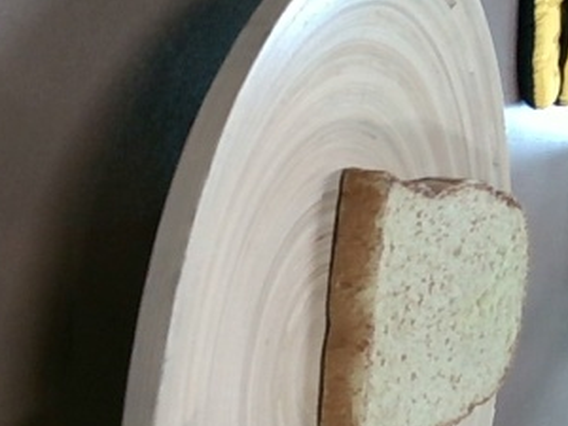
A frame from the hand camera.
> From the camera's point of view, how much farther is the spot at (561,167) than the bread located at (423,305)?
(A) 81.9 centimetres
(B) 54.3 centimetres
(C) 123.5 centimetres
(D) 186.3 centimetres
(B) 54.3 centimetres
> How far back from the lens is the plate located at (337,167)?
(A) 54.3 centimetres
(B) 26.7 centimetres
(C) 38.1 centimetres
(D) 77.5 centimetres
(B) 26.7 centimetres
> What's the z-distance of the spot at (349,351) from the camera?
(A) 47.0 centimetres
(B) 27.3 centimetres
(B) 27.3 centimetres
